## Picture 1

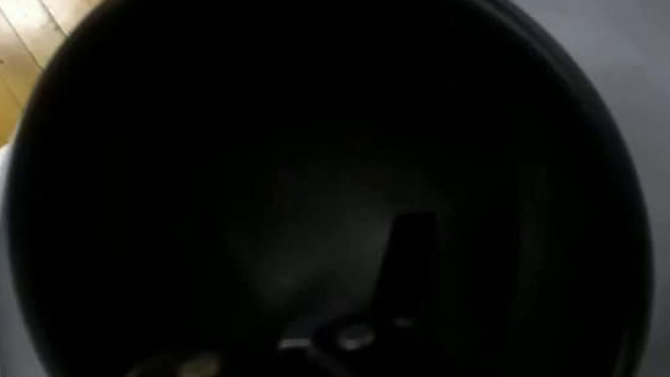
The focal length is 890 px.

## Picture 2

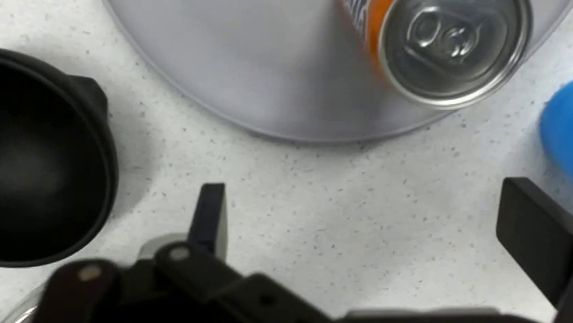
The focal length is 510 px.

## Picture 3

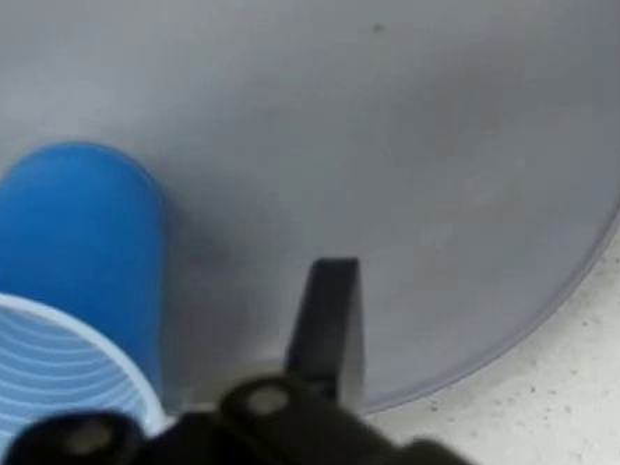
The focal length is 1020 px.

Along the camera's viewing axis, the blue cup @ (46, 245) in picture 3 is 277 millimeters out.
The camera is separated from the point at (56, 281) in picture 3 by 259 millimeters.
